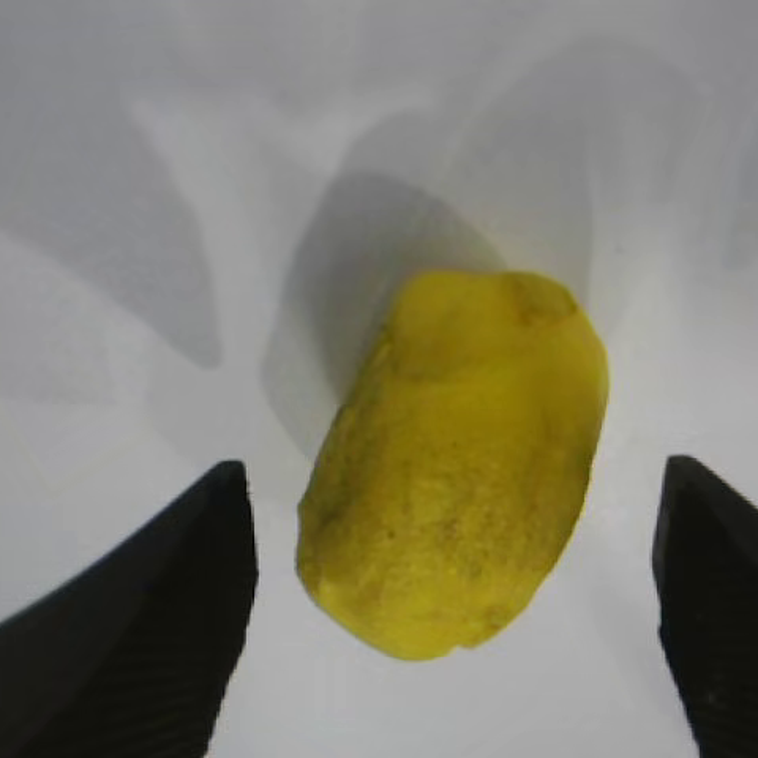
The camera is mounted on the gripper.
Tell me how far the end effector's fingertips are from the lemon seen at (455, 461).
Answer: 1.0 centimetres
